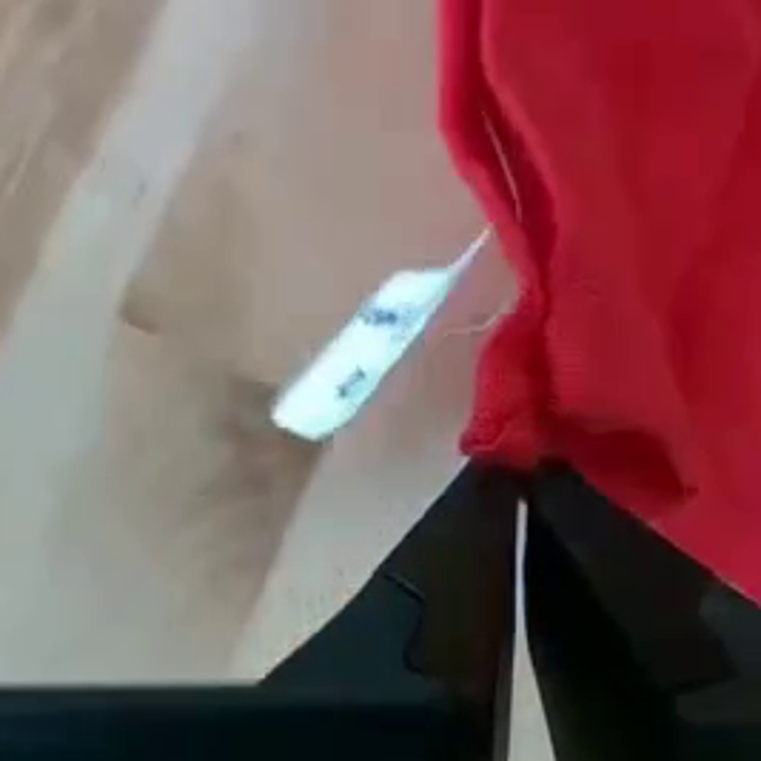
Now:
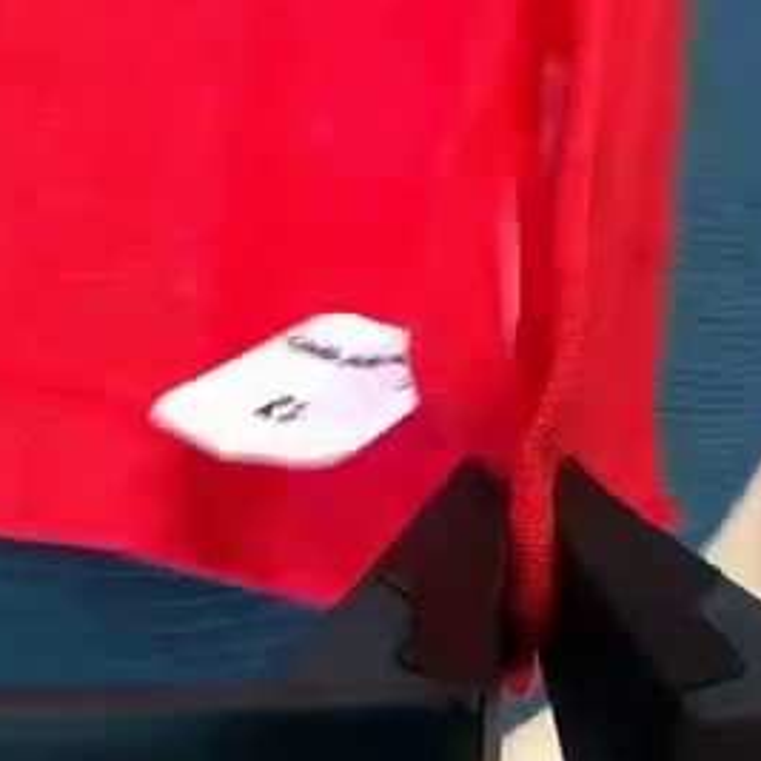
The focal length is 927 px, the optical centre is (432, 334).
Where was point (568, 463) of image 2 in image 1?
on the gripper
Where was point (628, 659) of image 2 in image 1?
on the gripper
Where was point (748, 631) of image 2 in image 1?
on the gripper
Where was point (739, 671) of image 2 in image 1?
on the gripper
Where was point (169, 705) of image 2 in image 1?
on the gripper
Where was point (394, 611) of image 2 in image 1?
on the gripper
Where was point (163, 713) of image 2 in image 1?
on the gripper
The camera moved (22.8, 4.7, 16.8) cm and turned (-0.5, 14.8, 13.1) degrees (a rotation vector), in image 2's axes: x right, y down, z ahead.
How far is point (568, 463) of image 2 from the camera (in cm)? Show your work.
In image 1: it moves with the camera, so can't triangulate
Depth ≈ 10.3 cm
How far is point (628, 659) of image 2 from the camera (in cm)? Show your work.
In image 1: it moves with the camera, so can't triangulate
Depth ≈ 6.6 cm
